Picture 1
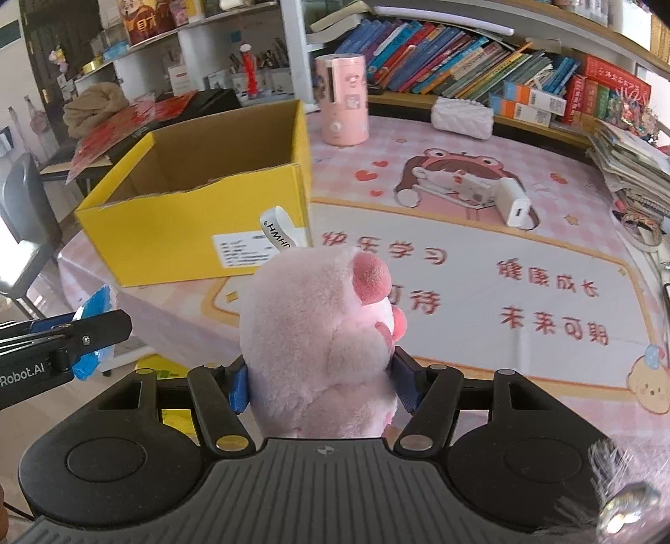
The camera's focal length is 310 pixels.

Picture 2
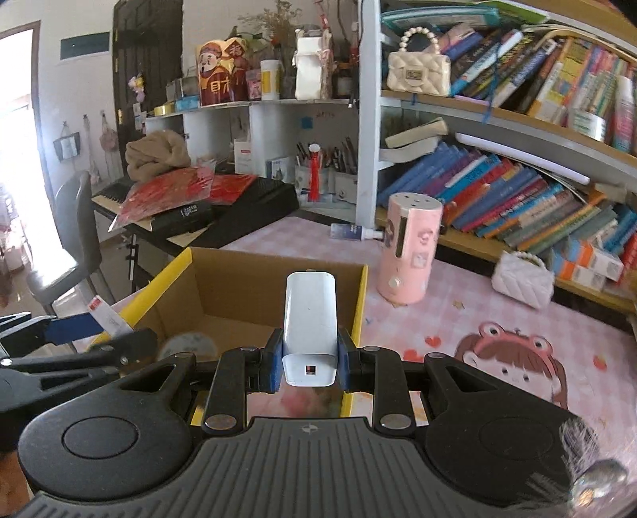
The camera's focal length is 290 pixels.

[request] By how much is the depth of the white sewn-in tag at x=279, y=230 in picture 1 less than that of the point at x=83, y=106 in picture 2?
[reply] 150.1 cm
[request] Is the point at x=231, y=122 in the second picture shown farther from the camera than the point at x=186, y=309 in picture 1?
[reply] yes
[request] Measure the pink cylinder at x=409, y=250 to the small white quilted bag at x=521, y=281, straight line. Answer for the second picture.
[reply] 23.7 cm
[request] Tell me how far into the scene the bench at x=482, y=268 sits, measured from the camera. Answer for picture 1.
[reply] 29.8 cm
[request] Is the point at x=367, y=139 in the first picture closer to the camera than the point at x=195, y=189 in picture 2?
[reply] yes
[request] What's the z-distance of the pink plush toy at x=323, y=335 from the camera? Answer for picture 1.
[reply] 10.3 cm
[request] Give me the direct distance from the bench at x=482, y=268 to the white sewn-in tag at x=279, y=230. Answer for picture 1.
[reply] 25.3 cm
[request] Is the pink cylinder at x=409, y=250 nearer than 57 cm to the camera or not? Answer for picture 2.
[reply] yes
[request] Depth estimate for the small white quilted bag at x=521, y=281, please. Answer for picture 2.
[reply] 42.4 cm
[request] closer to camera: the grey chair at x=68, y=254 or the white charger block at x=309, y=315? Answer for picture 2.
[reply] the white charger block
